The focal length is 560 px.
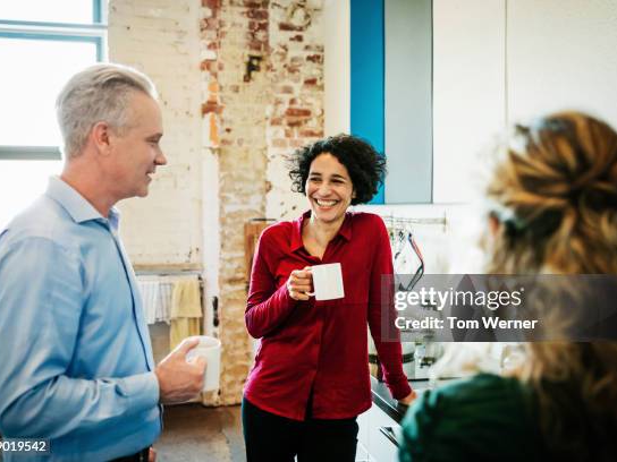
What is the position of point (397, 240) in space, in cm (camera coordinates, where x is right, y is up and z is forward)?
(46, -5, 288)

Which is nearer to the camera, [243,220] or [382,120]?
[382,120]

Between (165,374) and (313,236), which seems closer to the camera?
(165,374)

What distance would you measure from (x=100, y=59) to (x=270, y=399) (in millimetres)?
3135

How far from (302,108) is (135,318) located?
292 cm

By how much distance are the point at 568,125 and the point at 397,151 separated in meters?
2.11

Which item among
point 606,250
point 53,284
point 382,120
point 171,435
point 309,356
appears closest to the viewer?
point 606,250

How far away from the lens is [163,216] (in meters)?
3.87

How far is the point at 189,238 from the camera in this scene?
3945mm

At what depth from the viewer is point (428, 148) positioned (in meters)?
2.48

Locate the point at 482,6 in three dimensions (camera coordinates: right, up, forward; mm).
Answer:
(645, 834, 2075)

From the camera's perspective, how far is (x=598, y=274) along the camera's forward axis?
0.63 metres

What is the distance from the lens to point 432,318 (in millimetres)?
2290

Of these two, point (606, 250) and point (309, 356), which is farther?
point (309, 356)

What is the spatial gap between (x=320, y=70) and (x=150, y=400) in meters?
3.23

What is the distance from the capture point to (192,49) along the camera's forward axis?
12.6 ft

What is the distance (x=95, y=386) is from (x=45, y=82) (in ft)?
11.3

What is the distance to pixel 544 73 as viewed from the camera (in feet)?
5.51

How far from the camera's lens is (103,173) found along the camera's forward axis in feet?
4.15

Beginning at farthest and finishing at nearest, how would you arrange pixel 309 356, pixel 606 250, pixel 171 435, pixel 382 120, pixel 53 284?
1. pixel 171 435
2. pixel 382 120
3. pixel 309 356
4. pixel 53 284
5. pixel 606 250

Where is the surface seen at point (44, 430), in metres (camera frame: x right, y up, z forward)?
(-0.51, -0.38, 1.09)

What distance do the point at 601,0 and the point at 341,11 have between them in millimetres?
2284

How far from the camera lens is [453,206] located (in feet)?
7.83
